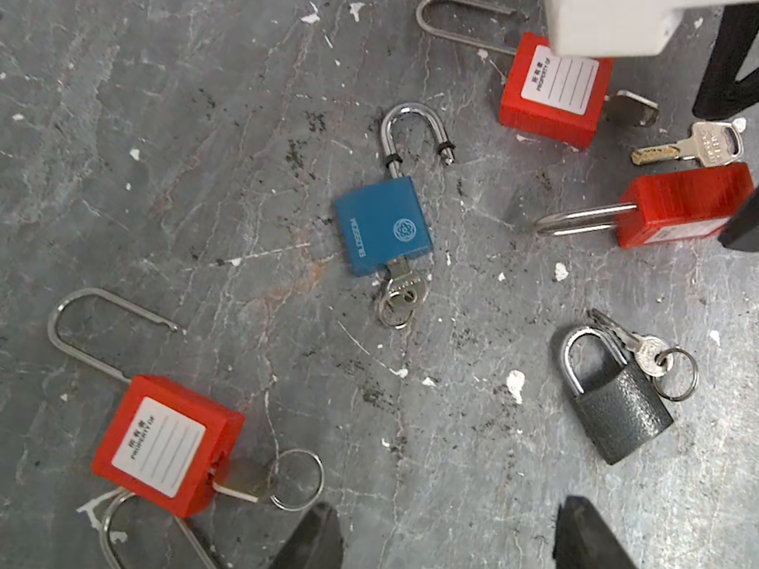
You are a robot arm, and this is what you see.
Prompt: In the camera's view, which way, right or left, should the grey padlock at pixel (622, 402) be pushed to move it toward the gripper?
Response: left

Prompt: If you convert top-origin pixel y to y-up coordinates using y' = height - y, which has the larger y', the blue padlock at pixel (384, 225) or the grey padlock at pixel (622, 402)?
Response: the blue padlock

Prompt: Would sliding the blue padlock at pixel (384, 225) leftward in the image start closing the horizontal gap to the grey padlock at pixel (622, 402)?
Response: no

